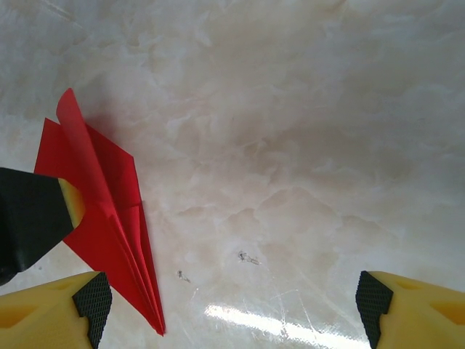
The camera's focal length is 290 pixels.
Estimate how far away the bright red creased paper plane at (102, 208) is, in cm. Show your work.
True span ≈ 21.3 cm
Edges: (57, 105), (156, 331)
Apparent span = √((156 - 57)² + (331 - 105)²) = 247 px
Distance = focal length × true span / apparent span = 290 × 21.3 / 247 = 25.0 cm
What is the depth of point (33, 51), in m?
0.298
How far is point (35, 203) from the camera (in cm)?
16.8
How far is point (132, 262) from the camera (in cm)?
22.0
